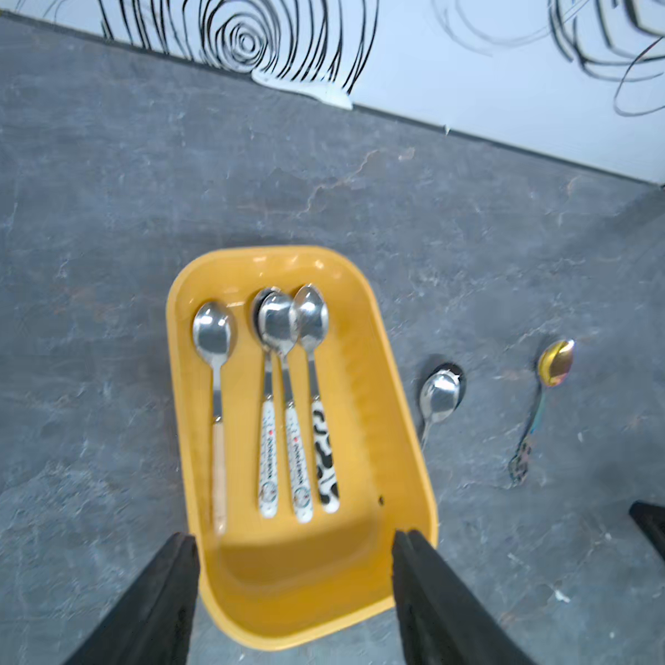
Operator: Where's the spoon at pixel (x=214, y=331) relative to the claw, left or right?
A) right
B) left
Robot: B
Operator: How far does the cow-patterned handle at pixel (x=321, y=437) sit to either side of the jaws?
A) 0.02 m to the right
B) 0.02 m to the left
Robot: A
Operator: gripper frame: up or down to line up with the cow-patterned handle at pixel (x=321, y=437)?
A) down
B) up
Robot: A
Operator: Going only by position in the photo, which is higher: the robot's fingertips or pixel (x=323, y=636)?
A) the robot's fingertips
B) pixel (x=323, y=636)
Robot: A
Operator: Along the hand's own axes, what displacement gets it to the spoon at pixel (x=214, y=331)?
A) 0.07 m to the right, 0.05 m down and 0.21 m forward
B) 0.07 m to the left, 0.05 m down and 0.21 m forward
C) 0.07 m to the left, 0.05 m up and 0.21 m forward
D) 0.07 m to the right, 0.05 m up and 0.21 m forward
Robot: B
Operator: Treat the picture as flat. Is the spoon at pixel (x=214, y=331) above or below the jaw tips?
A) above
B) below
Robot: A
